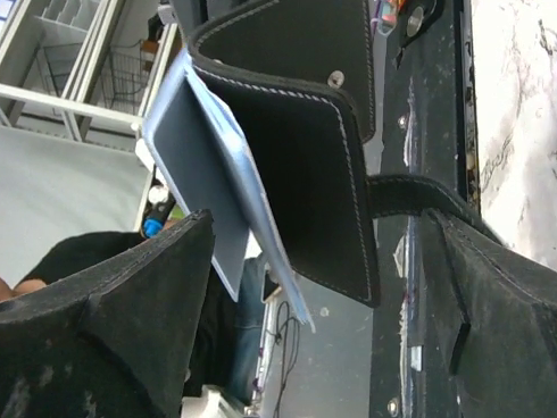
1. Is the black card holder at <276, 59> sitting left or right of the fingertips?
Left, that's it.
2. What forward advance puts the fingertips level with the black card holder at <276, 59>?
Still 5.9 cm.
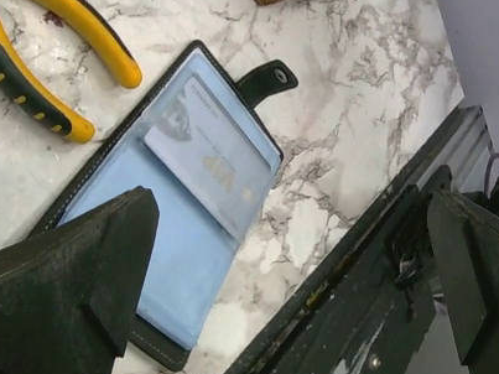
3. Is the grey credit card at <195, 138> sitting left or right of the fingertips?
Left, that's it.
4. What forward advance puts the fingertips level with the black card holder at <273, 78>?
Still 15.0 cm.
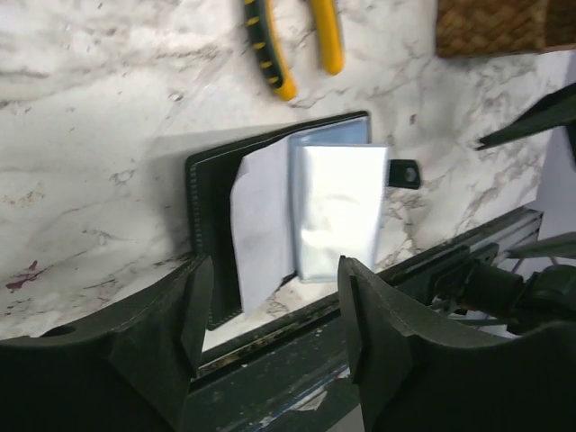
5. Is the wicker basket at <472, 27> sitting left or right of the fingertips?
Right, that's it.
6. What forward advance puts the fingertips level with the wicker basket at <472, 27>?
Still 20.8 cm.
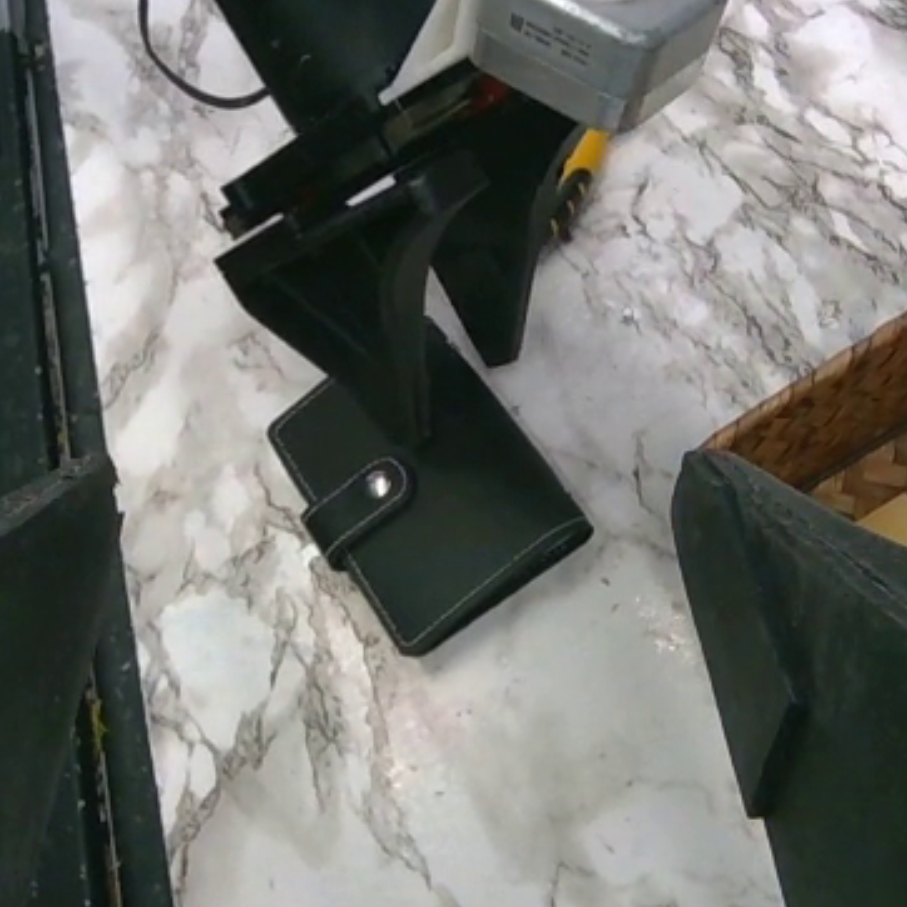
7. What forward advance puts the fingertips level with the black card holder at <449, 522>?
Still 8.6 cm.
